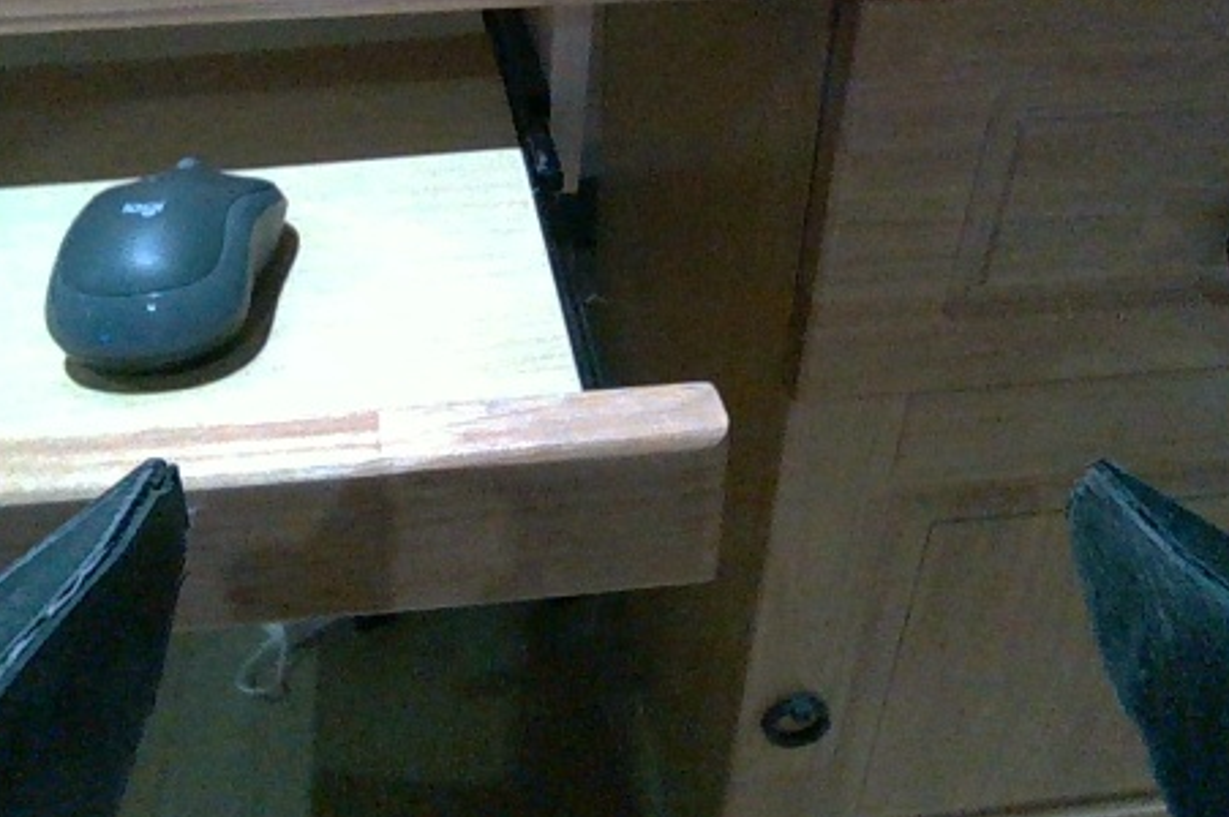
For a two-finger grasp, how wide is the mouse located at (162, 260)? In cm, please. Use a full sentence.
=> The estimated width of the mouse located at (162, 260) is 5.5 centimeters.
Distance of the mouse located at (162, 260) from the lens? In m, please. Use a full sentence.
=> The range from the camera to the mouse located at (162, 260) is 0.277 meters.
